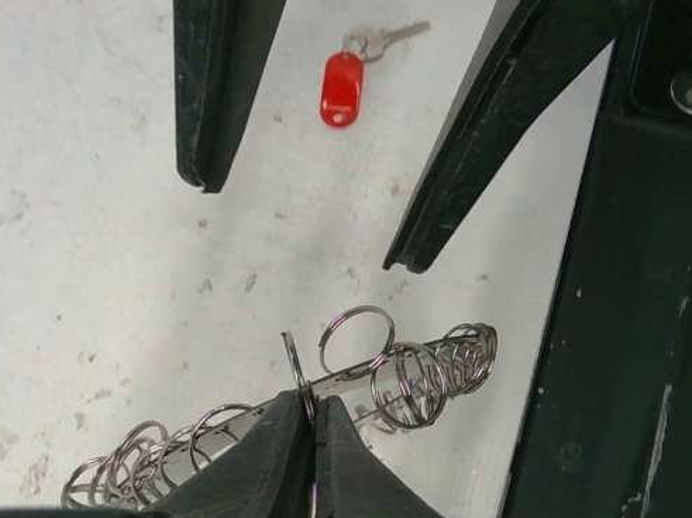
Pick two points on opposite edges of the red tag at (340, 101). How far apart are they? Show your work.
Real span: about 4.5 cm
Edges: (337, 127), (346, 53)
Span in pixels = sqrt((346 - 337)^2 + (127 - 53)^2) = 75 px
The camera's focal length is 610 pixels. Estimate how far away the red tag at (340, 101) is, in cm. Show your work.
Distance from the camera = focal length * real span / span in pixels = 610 * 4.5 / 75 = 36.6 cm
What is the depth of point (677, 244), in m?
0.329
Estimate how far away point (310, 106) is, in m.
0.357
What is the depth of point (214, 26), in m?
0.103
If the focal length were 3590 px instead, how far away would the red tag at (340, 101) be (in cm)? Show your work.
Distance from the camera = focal length * real span / span in pixels = 3590 * 4.5 / 75 = 215.4 cm
